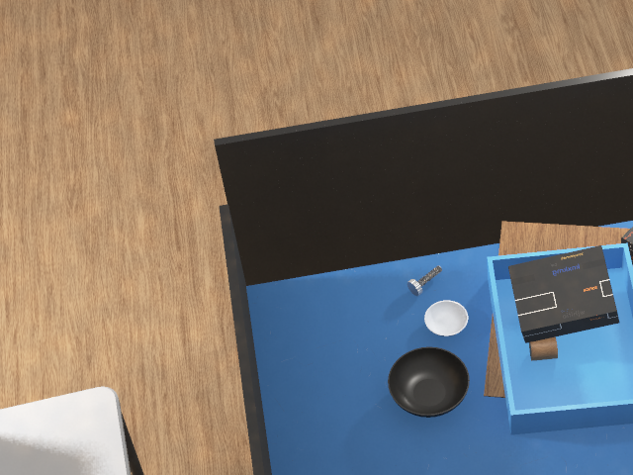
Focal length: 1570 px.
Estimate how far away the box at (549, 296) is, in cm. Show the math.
Physical span ~ 19.4 cm
Opposite edges: (516, 304), (610, 284)
Apparent span = sqrt((610 - 516)**2 + (304 - 284)**2) = 96 px
Distance = focal length * physical span / apparent span = 1570 * 19.4 / 96 = 317.3 cm
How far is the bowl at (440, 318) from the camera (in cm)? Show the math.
Physical span ~ 9.1 cm
Opposite edges: (424, 318), (467, 318)
Apparent span = 467 - 424 = 43 px
Distance = focal length * physical span / apparent span = 1570 * 9.1 / 43 = 332.3 cm
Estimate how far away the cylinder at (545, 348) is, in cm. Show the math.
Physical span ~ 5.5 cm
Opposite edges: (530, 350), (557, 347)
Apparent span = sqrt((557 - 530)**2 + (350 - 347)**2) = 27 px
Distance = focal length * physical span / apparent span = 1570 * 5.5 / 27 = 319.8 cm
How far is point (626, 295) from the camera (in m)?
3.36
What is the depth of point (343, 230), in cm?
384.8
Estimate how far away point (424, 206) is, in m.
3.82
